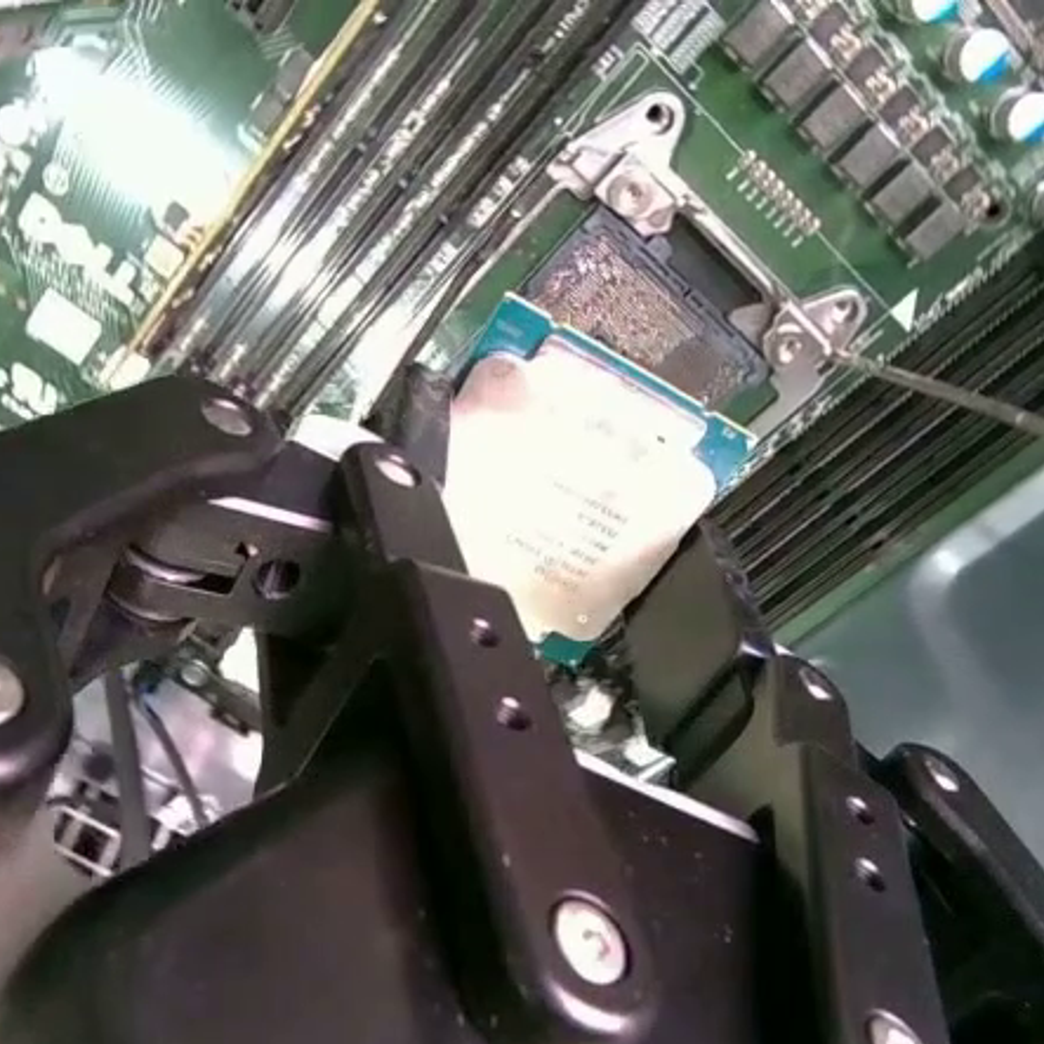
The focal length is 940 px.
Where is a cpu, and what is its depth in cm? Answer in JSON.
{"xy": [585, 500], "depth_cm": 15.0}
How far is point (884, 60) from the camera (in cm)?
16.9
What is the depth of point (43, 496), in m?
0.08
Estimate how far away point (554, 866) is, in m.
0.07
